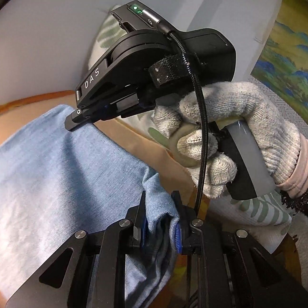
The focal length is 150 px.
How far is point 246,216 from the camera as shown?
0.32m

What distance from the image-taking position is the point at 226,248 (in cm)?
6.0

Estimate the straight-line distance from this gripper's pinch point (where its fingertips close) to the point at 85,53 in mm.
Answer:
603

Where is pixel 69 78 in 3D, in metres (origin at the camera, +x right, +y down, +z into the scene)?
(-0.342, -0.300, 0.457)

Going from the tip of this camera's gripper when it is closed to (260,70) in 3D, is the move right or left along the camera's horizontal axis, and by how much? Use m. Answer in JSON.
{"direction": "right", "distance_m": 0.806}

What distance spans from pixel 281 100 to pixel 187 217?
1258 mm

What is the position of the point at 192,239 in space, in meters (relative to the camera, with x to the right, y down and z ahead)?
(0.021, 0.047, 0.069)

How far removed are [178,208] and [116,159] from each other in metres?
0.09

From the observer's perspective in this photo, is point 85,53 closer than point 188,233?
No

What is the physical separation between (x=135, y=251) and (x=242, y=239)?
0.195 ft

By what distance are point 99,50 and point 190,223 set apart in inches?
21.55

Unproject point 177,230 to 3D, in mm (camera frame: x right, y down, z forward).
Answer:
(14, 47, 80)

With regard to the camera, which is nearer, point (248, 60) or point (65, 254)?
point (65, 254)

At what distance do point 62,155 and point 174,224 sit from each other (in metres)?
0.16

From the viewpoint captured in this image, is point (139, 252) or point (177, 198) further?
point (177, 198)

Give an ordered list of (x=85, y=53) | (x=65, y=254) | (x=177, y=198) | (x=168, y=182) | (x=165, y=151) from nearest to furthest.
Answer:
1. (x=65, y=254)
2. (x=177, y=198)
3. (x=168, y=182)
4. (x=165, y=151)
5. (x=85, y=53)

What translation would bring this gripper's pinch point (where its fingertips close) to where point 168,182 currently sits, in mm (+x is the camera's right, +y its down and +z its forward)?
(21, 16, 146)

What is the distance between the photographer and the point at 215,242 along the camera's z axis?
0.06 metres

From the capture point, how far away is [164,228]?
95 mm

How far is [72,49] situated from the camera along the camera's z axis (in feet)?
1.23

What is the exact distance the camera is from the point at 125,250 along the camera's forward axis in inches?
2.62

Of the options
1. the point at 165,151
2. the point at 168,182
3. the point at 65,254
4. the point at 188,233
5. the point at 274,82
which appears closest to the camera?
the point at 65,254

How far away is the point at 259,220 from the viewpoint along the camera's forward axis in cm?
30.4

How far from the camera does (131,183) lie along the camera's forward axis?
0.15 m

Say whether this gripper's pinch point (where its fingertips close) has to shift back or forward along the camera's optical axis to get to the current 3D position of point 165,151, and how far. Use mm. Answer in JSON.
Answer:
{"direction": "forward", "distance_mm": 211}

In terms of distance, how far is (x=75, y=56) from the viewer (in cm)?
40.9

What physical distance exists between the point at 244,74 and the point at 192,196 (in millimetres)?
1110
